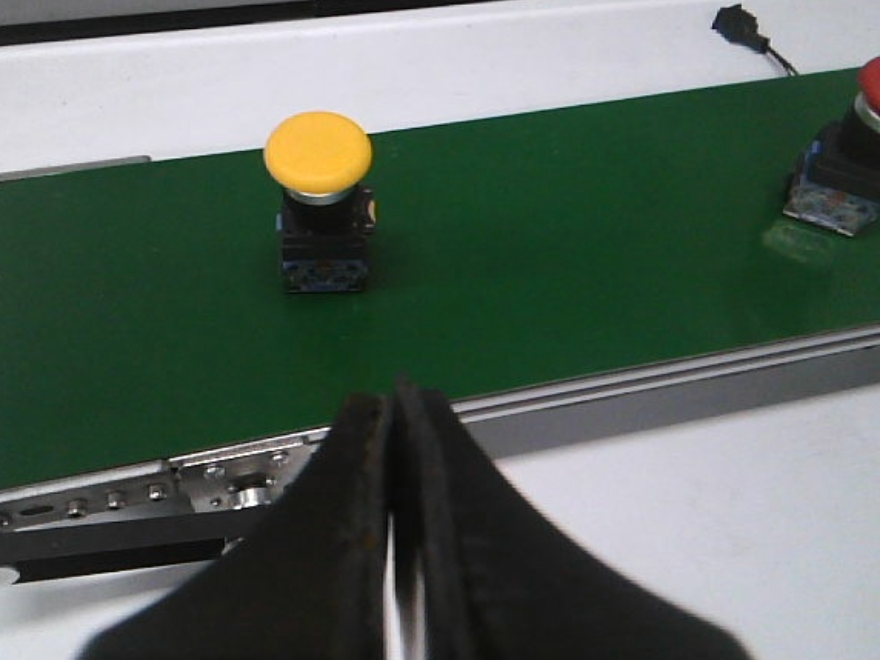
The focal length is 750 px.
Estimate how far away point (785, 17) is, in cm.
55.0
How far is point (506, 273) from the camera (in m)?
0.330
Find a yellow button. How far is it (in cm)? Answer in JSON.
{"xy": [317, 153], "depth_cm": 25.8}
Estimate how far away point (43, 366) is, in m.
0.297
